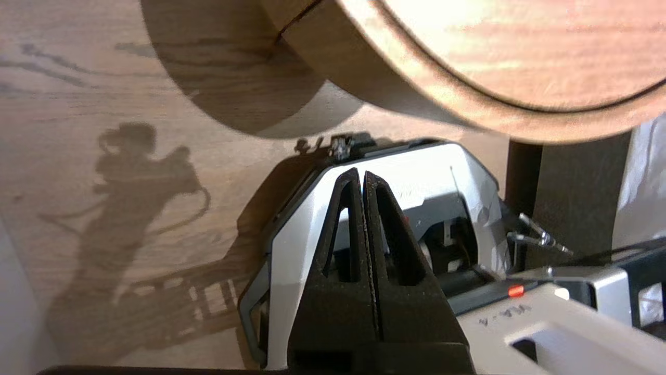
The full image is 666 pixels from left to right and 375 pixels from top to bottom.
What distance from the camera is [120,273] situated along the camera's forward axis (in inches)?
29.11

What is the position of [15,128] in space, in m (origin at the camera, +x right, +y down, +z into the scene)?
(-0.550, -0.111, 0.581)

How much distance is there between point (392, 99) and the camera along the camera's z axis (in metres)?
0.241

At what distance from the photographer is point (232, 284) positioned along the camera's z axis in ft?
2.693

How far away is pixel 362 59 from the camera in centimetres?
19.6

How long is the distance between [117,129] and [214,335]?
53.3 centimetres

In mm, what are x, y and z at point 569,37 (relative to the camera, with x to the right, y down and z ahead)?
(147, -96, 205)

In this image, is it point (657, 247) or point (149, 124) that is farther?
point (149, 124)

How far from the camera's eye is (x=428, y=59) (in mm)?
182

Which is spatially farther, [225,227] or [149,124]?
[225,227]

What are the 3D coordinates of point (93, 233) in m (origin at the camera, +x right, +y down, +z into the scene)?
(-0.496, 0.083, 0.695)

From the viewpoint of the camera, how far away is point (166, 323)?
803 millimetres

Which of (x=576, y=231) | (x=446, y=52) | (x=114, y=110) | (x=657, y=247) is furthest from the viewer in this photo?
(x=576, y=231)

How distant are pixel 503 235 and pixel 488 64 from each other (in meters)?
0.584

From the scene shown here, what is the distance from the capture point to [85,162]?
24.86 inches

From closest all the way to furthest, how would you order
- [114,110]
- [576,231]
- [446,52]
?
[446,52]
[114,110]
[576,231]

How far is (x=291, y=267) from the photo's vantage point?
57.7cm

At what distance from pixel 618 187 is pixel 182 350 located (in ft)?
3.384

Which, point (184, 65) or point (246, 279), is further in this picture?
point (246, 279)

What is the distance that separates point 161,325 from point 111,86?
0.547 meters

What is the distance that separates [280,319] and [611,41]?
0.568 metres

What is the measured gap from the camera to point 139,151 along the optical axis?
67.2 cm

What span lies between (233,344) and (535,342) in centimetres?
72.2
